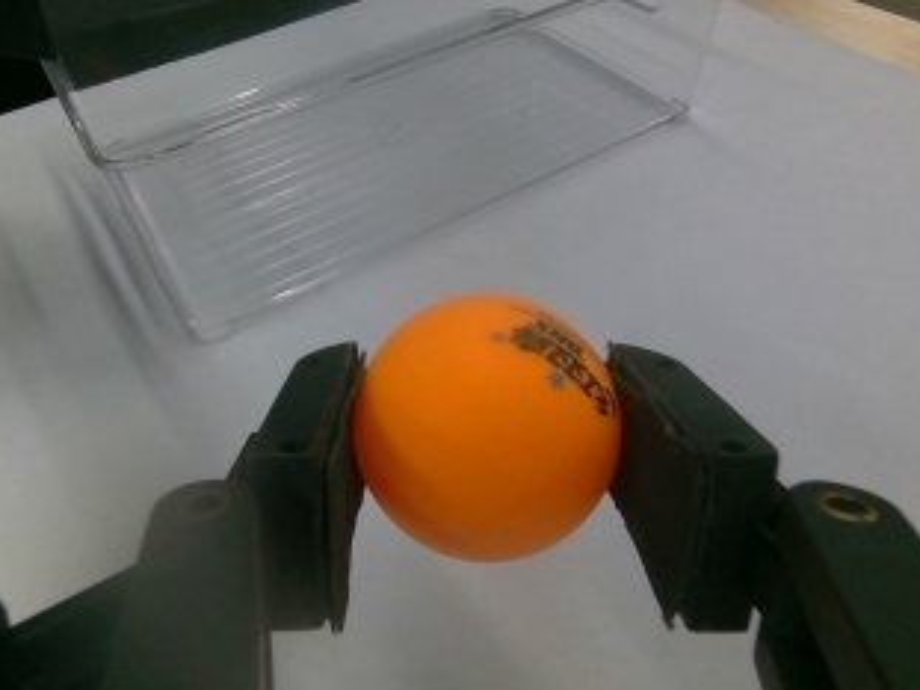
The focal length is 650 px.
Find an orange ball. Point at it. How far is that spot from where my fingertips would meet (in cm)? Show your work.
Where the fingertips would meet: at (475, 391), depth ≈ 11.2 cm
Orange ball: at (483, 416), depth ≈ 7.7 cm
Forward = object depth − fingertip depth = 7.7 − 11.2 = -3.5 cm
Right of the fingertips ≈ -0.2 cm
Down from the fingertips ≈ 0.1 cm
Straight-line distance = √(forward² + right² + down²) = √((-3.5)² + (-0.2)² + 0.1²) = 3.5 cm
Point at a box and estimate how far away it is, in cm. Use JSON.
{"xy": [303, 125], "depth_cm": 32.4}
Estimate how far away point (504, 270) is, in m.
0.249
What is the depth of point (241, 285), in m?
0.252
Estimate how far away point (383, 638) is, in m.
0.165
